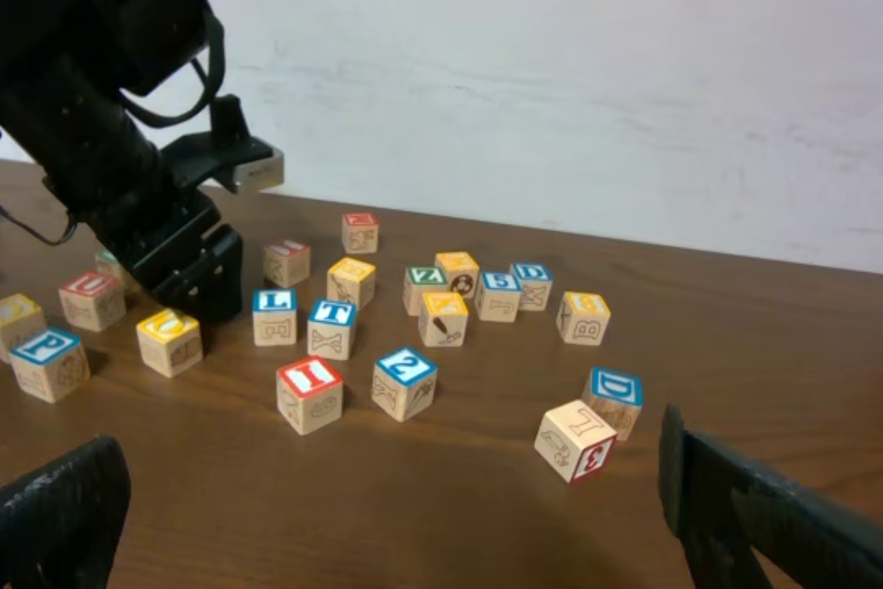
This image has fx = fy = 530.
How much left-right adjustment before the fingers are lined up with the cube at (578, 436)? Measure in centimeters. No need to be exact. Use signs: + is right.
11
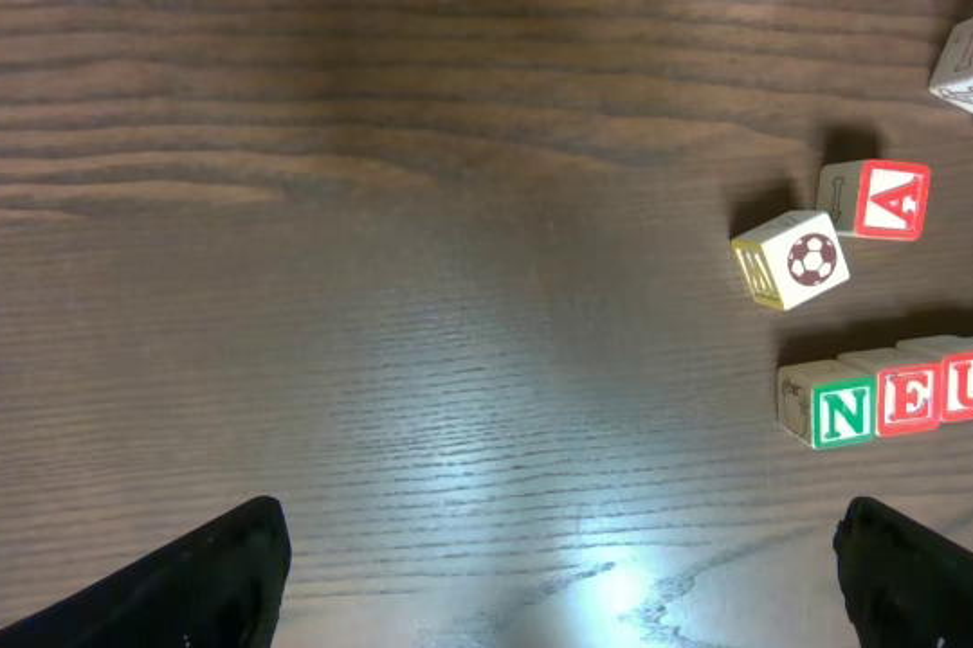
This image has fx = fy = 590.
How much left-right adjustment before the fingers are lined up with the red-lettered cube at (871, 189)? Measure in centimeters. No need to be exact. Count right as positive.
12
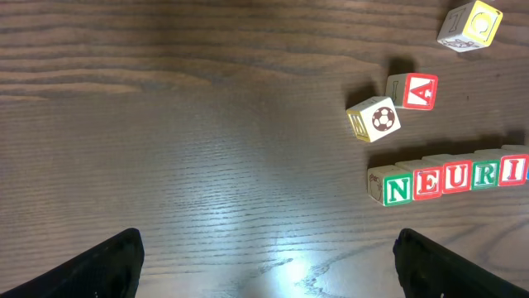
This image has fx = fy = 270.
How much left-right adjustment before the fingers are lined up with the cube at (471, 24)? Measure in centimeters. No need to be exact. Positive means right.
18
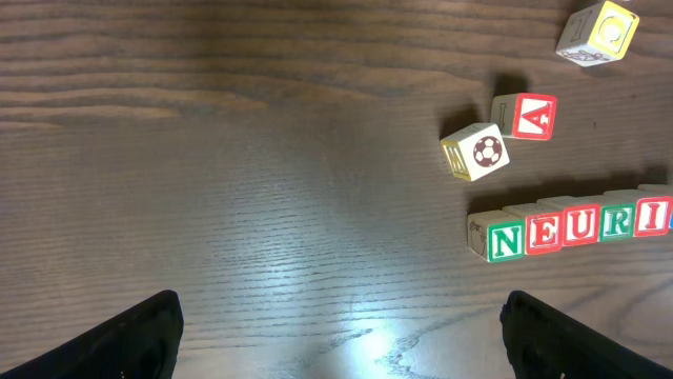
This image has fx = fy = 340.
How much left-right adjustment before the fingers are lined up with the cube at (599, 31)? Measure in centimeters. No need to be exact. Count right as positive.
18
